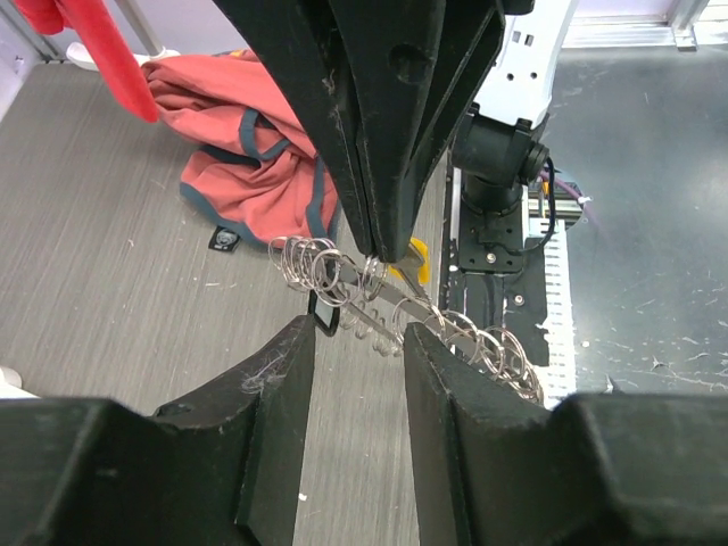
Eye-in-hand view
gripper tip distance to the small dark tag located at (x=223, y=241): 0.44 m
